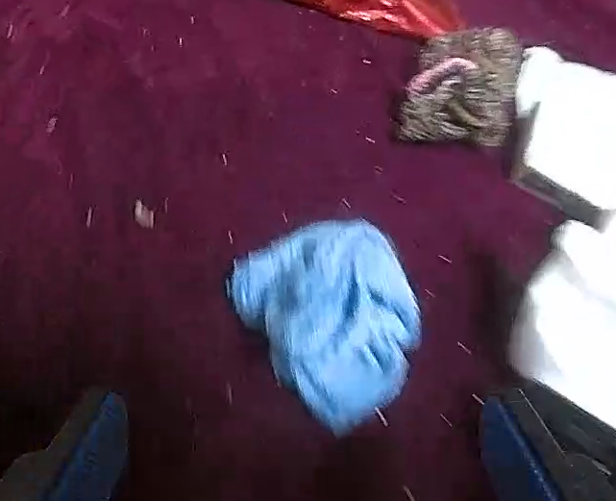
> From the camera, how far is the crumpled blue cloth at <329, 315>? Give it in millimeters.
Estimated at 165 mm.
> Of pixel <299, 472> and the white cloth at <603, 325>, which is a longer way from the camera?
Farther: the white cloth at <603, 325>
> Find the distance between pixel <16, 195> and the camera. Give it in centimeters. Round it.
The camera is 19 cm from pixel <16, 195>.
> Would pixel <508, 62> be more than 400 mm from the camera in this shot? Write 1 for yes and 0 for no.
0
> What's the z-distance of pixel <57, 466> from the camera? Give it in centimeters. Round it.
8 cm, roughly.
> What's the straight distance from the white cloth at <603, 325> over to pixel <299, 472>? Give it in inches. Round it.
It's about 5 in.
